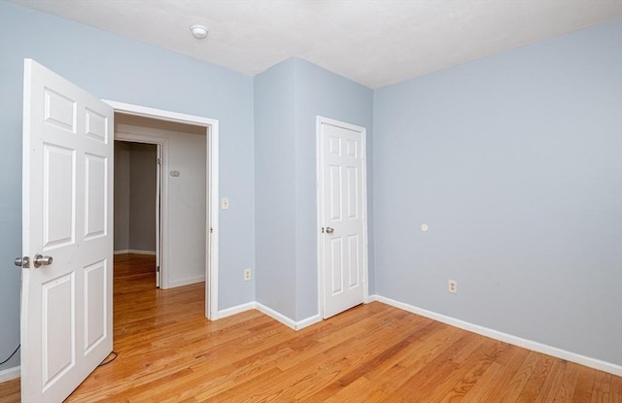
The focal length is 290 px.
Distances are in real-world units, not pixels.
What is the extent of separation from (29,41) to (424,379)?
371 centimetres

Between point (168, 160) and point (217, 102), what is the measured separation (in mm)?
1676

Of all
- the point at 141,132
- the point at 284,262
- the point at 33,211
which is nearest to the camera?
the point at 33,211

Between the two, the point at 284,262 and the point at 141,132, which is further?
the point at 141,132

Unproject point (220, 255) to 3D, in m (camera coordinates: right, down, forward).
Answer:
(-0.95, 0.57, 3.01)

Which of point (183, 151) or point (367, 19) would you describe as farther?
point (183, 151)

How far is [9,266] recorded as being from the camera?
1.99 meters

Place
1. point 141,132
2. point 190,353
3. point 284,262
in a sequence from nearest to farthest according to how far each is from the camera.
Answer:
point 190,353
point 284,262
point 141,132

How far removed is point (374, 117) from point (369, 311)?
234cm

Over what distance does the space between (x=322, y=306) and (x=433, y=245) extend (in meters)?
1.36

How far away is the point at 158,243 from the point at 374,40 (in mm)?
3809

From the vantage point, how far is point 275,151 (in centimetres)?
298

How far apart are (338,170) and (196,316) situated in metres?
2.20

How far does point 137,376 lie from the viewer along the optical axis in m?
2.04

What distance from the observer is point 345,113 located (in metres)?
3.27

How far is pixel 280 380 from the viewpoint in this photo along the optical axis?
201cm

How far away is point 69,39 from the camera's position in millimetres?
2209

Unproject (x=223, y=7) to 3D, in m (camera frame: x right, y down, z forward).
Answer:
(-0.62, -1.37, 2.04)

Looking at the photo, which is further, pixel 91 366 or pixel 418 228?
pixel 418 228

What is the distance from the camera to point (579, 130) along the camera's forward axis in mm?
2256

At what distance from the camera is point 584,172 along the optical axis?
7.32ft

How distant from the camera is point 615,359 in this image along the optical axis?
6.88ft

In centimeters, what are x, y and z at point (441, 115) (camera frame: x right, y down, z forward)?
(138, -91, 304)
